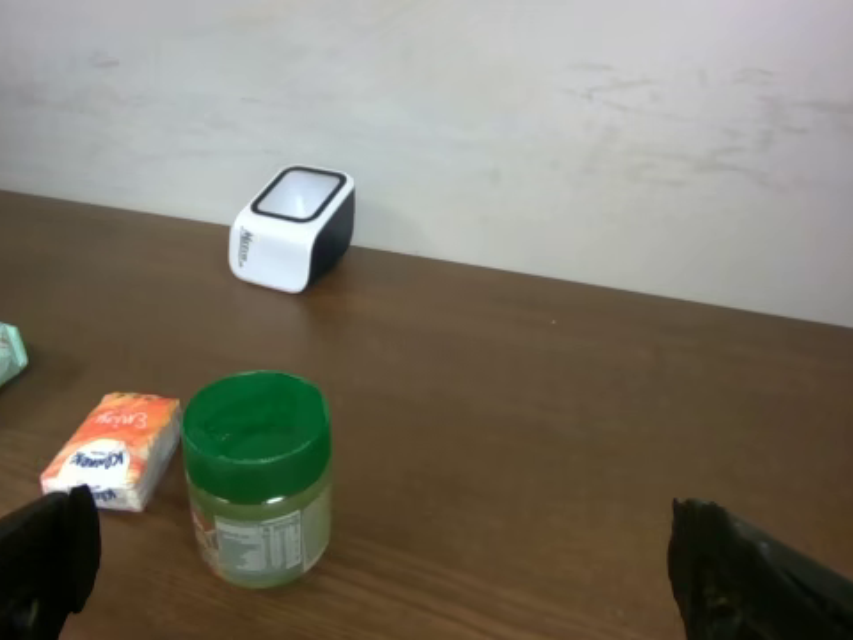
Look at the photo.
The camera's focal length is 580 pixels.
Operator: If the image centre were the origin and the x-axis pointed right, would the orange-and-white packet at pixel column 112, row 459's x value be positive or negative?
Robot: negative
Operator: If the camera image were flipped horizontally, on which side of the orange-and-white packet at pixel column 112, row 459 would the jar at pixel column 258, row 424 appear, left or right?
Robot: left
